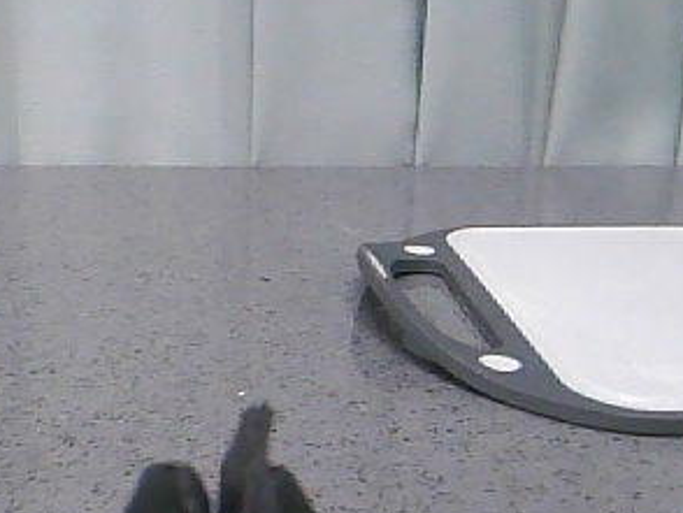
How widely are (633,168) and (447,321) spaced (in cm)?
36.9

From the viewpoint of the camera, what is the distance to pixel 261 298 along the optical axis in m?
0.523

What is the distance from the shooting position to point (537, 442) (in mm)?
394

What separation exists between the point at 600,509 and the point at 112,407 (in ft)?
0.554

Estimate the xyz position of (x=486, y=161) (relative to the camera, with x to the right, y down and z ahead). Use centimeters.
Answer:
(10.1, -6.7, 82.0)

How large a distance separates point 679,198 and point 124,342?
41.4 centimetres

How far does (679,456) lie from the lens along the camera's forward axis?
0.391 m

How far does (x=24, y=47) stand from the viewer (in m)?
0.743

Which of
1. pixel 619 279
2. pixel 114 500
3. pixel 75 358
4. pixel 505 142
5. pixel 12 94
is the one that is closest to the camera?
pixel 114 500

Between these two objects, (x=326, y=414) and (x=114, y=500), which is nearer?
(x=114, y=500)

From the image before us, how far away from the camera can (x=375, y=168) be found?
0.800m

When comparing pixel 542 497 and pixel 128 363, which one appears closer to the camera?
pixel 542 497

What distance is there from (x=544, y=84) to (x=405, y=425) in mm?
462

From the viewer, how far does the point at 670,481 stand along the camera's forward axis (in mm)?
372

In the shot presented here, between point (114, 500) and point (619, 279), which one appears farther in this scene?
point (619, 279)

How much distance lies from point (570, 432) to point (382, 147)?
1.405ft

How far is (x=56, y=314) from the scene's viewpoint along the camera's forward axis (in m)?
0.490

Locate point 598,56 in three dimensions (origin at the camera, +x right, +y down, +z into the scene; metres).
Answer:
(0.175, -0.137, 0.811)

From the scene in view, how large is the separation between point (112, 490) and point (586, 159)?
56.5 centimetres

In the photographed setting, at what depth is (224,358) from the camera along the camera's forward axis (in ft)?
1.478

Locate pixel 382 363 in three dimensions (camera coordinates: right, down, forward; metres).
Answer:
(0.016, 0.043, 0.456)

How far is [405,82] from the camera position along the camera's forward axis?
2.598 ft

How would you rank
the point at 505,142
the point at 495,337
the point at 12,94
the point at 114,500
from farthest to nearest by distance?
the point at 505,142, the point at 12,94, the point at 495,337, the point at 114,500
